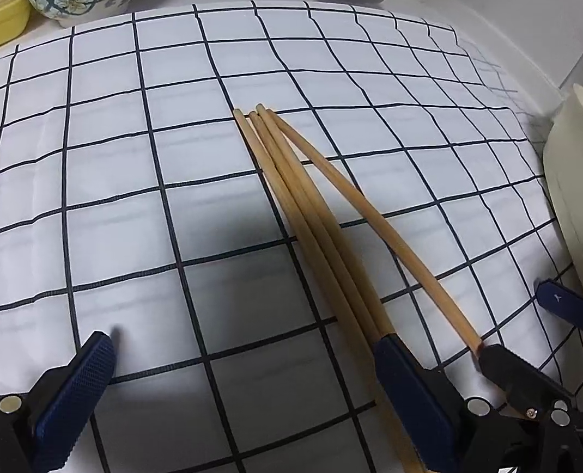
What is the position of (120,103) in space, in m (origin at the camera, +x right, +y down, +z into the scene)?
(-0.094, -0.077, 0.161)

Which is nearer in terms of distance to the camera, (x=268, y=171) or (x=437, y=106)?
(x=268, y=171)

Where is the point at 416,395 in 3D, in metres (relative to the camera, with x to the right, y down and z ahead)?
(0.037, 0.044, 0.082)

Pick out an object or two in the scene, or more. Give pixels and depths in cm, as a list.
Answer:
- checked cloth (28,206): 12.0 cm

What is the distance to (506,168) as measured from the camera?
22.0cm

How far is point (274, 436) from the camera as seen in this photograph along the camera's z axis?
10.5 cm

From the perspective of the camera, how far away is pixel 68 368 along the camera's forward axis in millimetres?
73

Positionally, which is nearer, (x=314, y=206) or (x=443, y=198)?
(x=314, y=206)

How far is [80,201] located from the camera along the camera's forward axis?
128 millimetres

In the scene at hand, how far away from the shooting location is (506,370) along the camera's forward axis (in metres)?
0.116

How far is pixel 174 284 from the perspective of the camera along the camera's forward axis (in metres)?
0.123

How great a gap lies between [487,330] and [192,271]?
14.8cm

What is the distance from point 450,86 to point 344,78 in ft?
0.393

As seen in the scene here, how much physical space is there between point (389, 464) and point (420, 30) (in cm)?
35.6

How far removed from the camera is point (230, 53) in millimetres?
199

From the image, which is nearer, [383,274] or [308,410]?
[308,410]

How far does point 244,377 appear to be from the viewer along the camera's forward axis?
113 mm

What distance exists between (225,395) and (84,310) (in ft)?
0.206
